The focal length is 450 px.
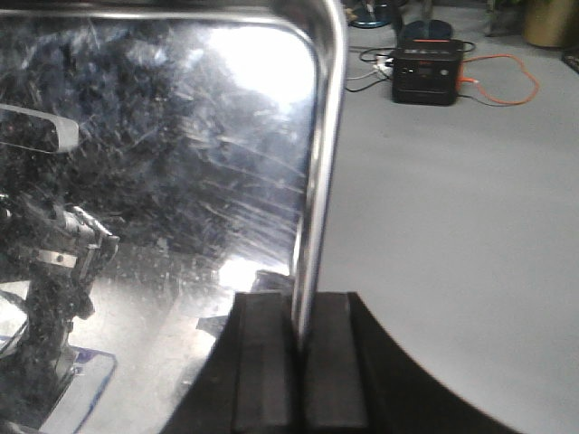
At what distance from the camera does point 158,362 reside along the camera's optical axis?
21.2cm

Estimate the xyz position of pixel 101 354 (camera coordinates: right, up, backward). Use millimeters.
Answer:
(-84, -69, -203)

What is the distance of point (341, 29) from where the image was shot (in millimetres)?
159

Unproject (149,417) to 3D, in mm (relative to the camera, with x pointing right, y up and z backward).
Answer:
(-63, -97, -203)

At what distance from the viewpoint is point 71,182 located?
0.231 metres

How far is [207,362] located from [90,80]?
0.568ft

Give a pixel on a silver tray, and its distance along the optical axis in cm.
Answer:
[162, 180], 21.5 cm

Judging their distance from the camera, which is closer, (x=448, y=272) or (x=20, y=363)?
(x=20, y=363)

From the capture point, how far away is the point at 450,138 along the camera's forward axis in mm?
1917

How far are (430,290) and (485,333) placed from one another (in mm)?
187

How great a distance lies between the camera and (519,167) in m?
1.736

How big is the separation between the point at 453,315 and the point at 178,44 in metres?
1.275

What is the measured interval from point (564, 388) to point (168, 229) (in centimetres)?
122.0

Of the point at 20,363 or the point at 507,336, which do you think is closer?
the point at 20,363

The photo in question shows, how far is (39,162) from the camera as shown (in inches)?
9.29

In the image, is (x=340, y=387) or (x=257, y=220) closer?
(x=340, y=387)

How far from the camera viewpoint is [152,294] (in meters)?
0.216

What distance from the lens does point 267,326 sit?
10.4cm
